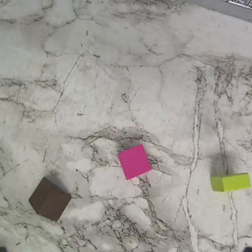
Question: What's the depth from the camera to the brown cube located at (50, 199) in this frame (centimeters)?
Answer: 24.6 centimeters

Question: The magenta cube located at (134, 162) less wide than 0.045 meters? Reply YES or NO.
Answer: YES

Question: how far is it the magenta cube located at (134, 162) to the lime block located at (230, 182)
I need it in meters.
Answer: 0.103 meters

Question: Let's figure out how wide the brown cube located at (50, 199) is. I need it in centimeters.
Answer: 3.8 centimeters

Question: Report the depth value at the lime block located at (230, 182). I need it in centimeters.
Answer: 24.8 centimeters

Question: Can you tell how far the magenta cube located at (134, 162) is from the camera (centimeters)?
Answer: 26.1 centimeters

